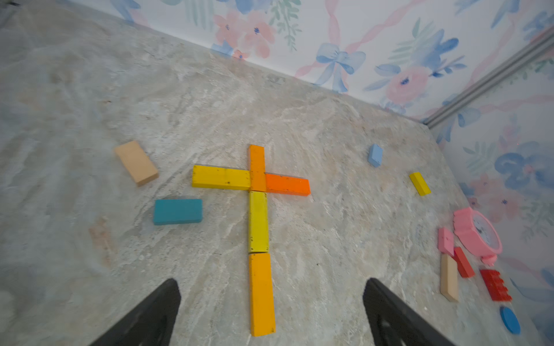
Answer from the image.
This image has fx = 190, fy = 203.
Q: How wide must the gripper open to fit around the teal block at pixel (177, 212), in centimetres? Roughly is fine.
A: 3
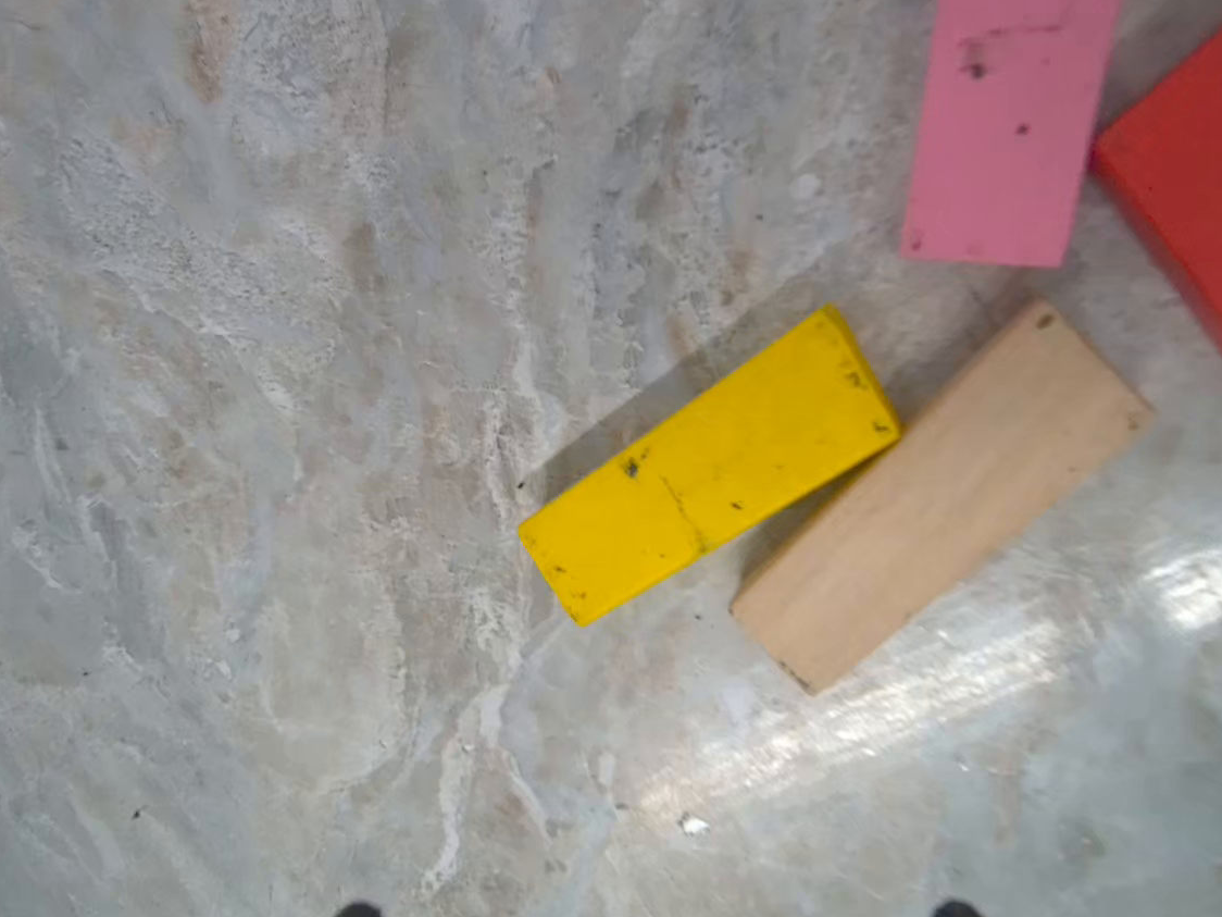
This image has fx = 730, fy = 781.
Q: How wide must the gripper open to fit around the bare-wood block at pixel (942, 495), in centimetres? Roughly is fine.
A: 3
